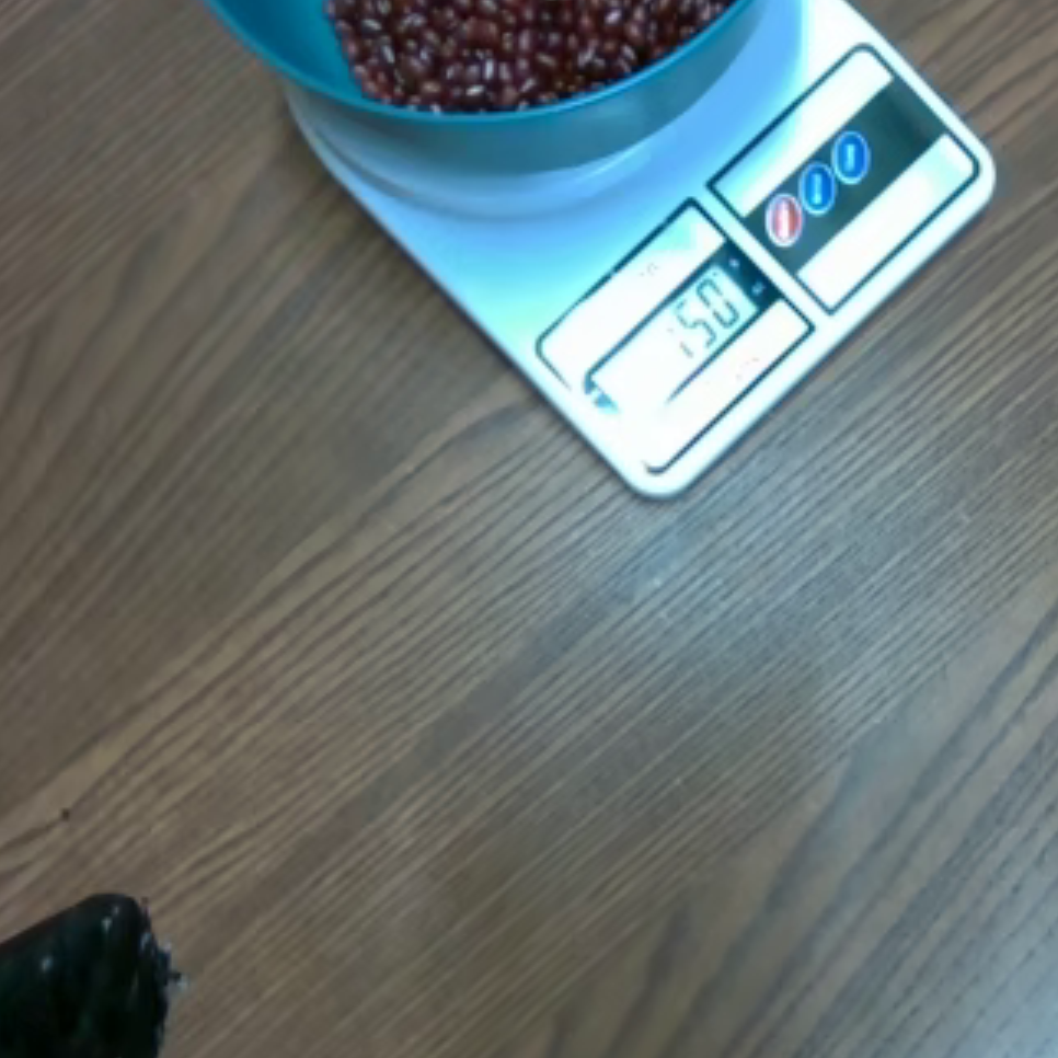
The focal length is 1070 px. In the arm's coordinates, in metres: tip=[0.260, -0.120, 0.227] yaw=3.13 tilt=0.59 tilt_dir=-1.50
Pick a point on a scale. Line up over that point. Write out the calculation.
Scale: pixel (665, 271)
Spot straight below the gripper: (715, 790)
Gap right in the image ≈ -0.016 m
Gap up in the image ≈ 0.157 m
Image right, in the arm's axes = (cos(yaw), sin(yaw)) = (cos(3.13), sin(3.13)) = (-1.000, 0.012)
Image up, in the arm's axes = (-sin(yaw), cos(yaw)) = (-0.012, -1.000)
Move = gap right × image right + gap up × image up = -0.016 × (-1.000, 0.012) + 0.157 × (-0.012, -1.000) = (0.014, -0.157) m
Target = tip + move = (0.260, -0.120) + (0.014, -0.157) = (0.274, -0.277) m
Length of the move = √(0.014² + (-0.157)²) = 0.158 m
Lined up before moving (within 0.02 m)? 0.158 ≥ 0.02, so no
